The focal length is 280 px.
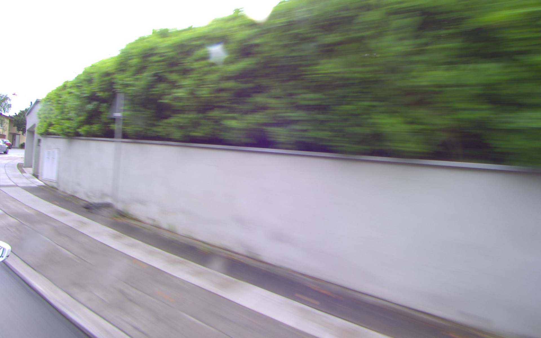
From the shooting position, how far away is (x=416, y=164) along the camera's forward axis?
3289 mm

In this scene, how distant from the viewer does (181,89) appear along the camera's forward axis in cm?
513

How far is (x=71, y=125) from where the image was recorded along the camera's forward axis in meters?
7.97

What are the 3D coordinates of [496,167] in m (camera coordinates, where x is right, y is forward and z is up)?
(2.51, 3.11, 0.10)

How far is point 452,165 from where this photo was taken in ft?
10.1

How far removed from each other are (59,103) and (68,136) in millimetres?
1048

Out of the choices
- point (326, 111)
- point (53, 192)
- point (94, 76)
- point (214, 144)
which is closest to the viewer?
point (326, 111)

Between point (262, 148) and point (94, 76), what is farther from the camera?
point (94, 76)

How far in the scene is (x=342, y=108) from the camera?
3478 mm

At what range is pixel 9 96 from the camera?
48.1 metres

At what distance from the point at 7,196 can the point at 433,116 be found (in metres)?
9.84

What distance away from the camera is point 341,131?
3.62 metres

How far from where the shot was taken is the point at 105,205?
661 cm

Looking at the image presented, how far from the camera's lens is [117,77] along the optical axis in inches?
228

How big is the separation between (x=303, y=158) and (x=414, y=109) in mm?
1517

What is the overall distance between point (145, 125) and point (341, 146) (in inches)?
172

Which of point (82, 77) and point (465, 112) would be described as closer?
point (465, 112)

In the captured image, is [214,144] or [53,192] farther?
[53,192]

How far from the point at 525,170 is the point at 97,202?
8427mm

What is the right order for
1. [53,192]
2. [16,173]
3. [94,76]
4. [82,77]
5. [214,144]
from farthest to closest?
[16,173] → [53,192] → [82,77] → [94,76] → [214,144]

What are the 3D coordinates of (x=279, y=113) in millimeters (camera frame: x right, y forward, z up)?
(111, 4137, 900)

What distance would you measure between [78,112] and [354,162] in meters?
7.79

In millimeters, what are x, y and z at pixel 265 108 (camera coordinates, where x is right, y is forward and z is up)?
(-106, 4358, 1032)
